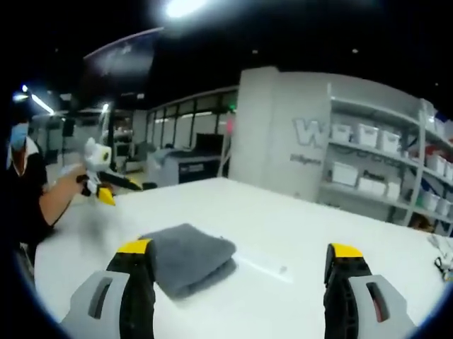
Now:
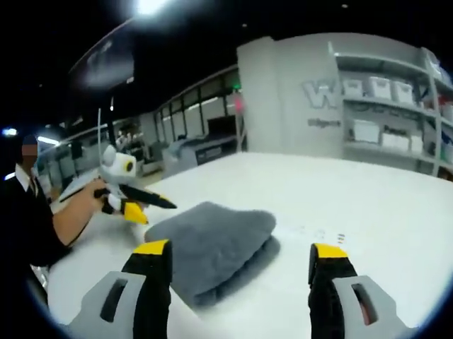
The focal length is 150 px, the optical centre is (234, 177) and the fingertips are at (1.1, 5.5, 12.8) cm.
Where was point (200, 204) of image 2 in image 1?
[181, 225]
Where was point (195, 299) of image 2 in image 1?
[175, 290]
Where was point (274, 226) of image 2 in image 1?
[234, 251]
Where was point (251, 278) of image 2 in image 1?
[213, 284]
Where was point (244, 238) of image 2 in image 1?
[211, 256]
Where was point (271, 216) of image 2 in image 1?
[233, 244]
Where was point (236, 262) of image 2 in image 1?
[205, 270]
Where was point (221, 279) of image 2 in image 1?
[193, 280]
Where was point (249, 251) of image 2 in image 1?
[214, 265]
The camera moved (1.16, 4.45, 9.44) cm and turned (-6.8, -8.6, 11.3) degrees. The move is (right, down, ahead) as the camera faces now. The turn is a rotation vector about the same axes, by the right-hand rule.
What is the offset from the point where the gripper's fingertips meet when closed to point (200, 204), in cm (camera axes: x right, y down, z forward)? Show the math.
Match in image 1: (181, 225)
Lens distortion: too large to triangulate
Depth ≈ 32.4 cm
Right of the camera ≈ -7.6 cm
Down from the camera ≈ 6.1 cm
From the fingertips = (right, down, depth) - fingertips = (-7.6, 6.1, 32.4) - (1.1, 5.5, 12.8) = (-8.7, 0.6, 19.6) cm
Between the fingers? no
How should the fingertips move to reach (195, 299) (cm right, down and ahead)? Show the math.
Match in image 1: (175, 290)
Lens distortion: too large to triangulate
Depth ≈ 13.4 cm
Right of the camera ≈ -4.8 cm
Down from the camera ≈ 15.0 cm
From the fingertips = (right, down, depth) - fingertips = (-4.8, 15.0, 13.4) - (1.1, 5.5, 12.8) = (-5.9, 9.5, 0.6) cm
Between the fingers? no
